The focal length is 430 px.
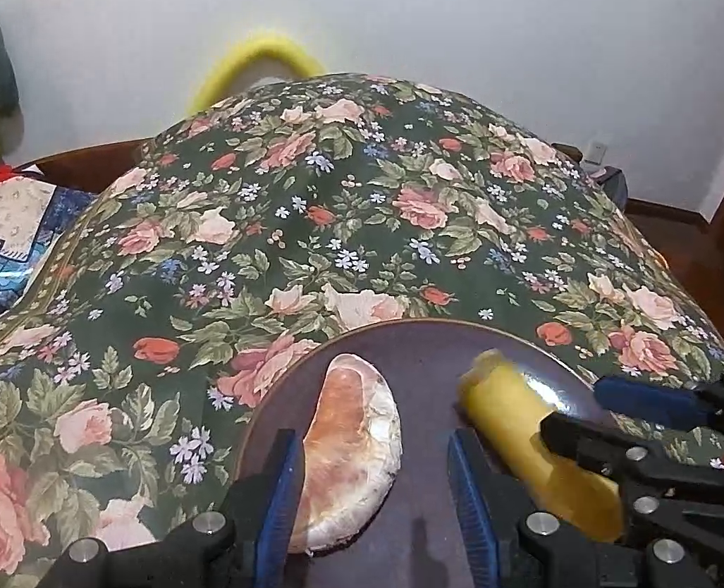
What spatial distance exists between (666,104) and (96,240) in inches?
76.17

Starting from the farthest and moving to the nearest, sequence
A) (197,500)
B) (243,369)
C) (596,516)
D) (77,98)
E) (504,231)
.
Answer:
(77,98) → (504,231) → (243,369) → (197,500) → (596,516)

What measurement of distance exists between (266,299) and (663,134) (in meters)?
1.906

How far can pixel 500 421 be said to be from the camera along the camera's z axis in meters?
0.179

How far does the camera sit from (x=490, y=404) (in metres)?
0.187

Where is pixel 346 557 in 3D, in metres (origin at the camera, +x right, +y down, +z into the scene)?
(-0.007, 0.106, 0.152)

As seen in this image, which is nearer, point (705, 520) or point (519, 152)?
point (705, 520)

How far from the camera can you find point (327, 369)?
0.209 metres

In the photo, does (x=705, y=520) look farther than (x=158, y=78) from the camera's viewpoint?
No

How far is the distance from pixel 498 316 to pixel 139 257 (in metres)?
0.281

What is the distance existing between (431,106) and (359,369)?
417mm

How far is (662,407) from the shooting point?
14.8 centimetres

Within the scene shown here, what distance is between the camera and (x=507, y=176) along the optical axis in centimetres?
45.0

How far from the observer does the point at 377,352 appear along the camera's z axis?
0.726 ft

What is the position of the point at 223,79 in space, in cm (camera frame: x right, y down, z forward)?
(-41.6, -65.1, 114.9)

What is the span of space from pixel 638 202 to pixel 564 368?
6.372 feet

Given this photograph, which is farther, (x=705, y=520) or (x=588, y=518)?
(x=588, y=518)

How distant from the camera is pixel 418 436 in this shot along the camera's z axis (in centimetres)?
19.8

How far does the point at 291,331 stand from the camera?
257 mm

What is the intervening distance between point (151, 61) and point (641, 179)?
77.55 inches

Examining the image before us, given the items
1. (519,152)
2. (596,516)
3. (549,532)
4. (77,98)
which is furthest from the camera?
(77,98)

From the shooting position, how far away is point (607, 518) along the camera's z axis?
13.0 cm

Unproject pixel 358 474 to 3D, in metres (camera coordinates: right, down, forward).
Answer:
(-0.002, 0.071, 0.162)
